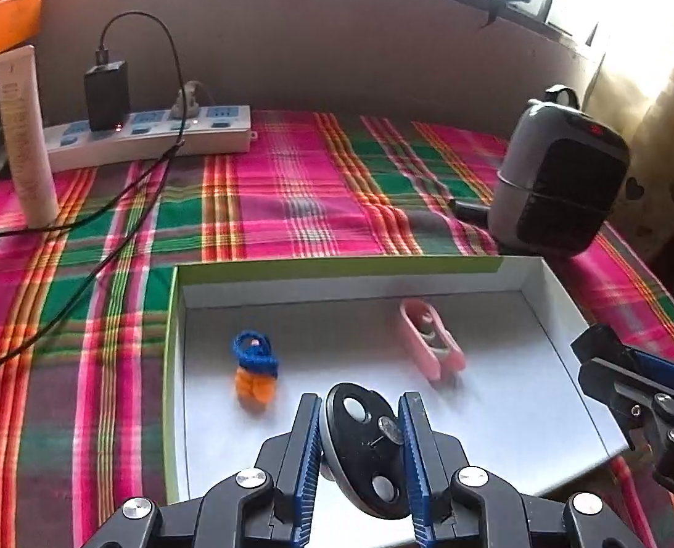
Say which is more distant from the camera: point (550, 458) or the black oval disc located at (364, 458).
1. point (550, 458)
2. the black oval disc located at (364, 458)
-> 1.
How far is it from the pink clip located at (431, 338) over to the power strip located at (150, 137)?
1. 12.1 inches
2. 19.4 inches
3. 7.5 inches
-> 1.
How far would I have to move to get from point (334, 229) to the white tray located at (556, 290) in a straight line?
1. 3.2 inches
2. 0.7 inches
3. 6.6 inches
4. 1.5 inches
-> 3.
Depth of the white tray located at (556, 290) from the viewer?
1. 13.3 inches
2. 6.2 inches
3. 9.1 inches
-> 3.
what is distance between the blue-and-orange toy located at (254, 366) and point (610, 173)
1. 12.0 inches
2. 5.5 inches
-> 1.
